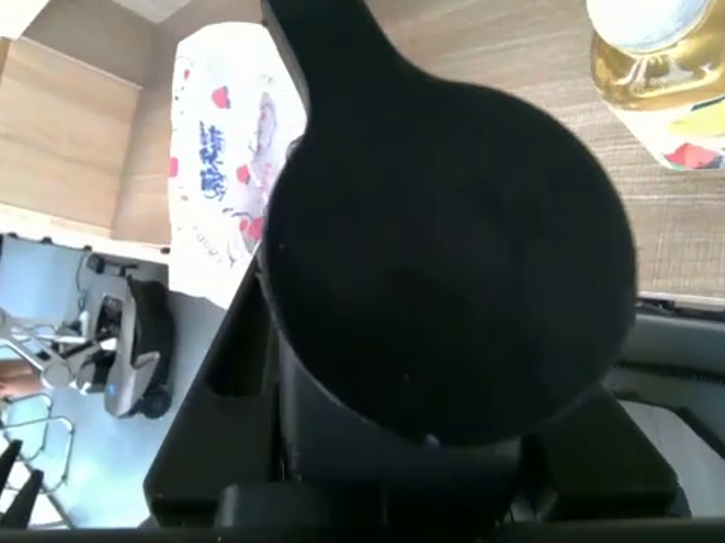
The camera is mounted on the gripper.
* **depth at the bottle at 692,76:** 20.0 centimetres
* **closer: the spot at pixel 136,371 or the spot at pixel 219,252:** the spot at pixel 219,252
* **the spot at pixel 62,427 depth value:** 263.4 centimetres
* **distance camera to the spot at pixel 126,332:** 186.7 centimetres
